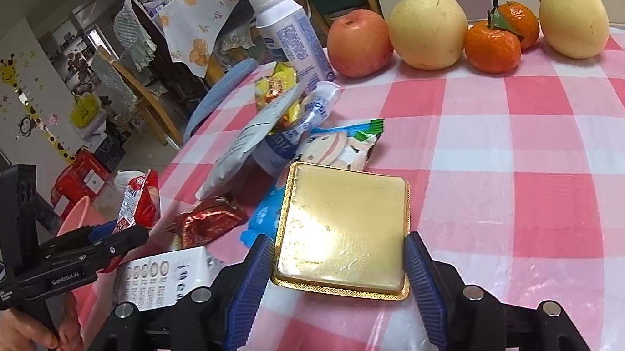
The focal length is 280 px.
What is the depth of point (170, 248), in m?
0.23
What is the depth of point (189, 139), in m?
0.41
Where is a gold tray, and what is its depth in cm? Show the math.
Pixel: (344, 232)
Edges: (338, 295), (354, 171)
Span in pixels = √((354 − 338)² + (295 − 171)²) = 125 px
True span ≈ 5.8 cm
Distance from the camera = focal length × true span ÷ span in pixels = 280 × 5.8 ÷ 125 = 13.0 cm
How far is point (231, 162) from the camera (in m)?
0.17
